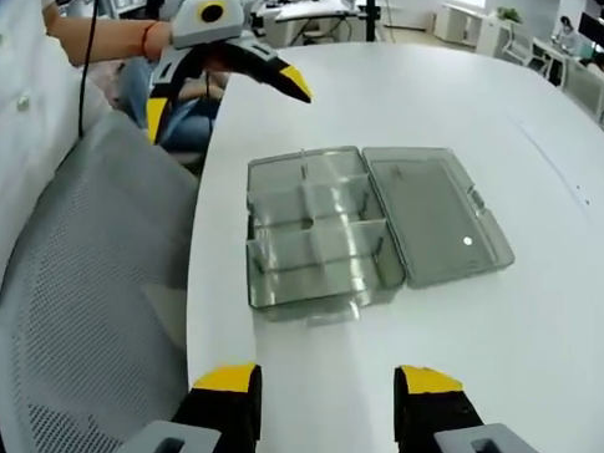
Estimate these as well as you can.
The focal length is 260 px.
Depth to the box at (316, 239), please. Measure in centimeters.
~20.8 centimetres

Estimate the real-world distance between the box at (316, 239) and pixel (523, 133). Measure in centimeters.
~46.6 centimetres

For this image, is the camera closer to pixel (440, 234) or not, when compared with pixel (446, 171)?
Yes

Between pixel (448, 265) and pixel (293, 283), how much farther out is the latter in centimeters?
~3.4 centimetres

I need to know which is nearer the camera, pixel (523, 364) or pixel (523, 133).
Pixel (523, 364)

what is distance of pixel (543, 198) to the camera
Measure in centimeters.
~25.4 centimetres

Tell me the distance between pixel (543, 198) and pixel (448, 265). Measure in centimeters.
~23.5 centimetres

